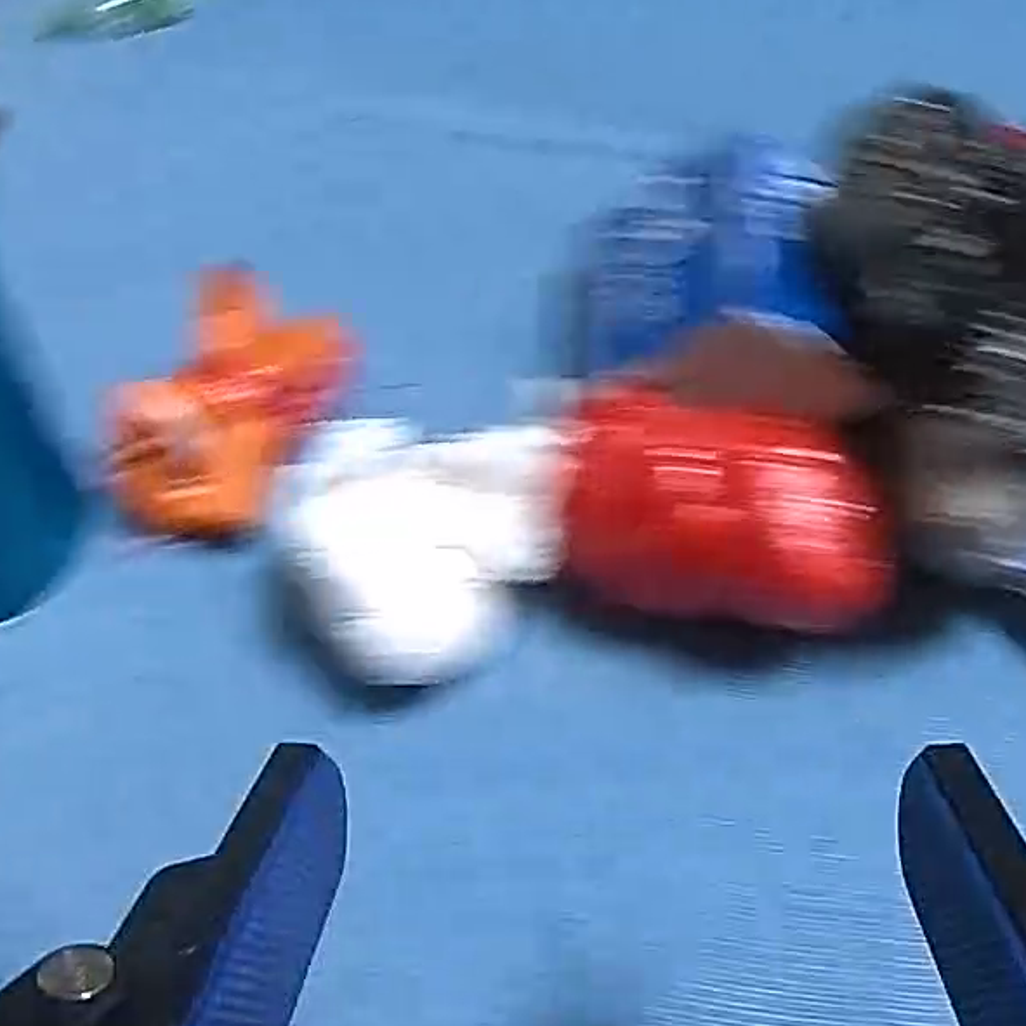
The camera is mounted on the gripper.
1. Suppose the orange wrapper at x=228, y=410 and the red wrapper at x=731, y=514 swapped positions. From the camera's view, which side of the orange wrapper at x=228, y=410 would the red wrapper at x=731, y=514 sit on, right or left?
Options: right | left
left
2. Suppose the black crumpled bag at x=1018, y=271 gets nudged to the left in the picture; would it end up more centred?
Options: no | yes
yes
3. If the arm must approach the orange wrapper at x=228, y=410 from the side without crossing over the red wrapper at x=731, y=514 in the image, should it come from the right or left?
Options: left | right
left
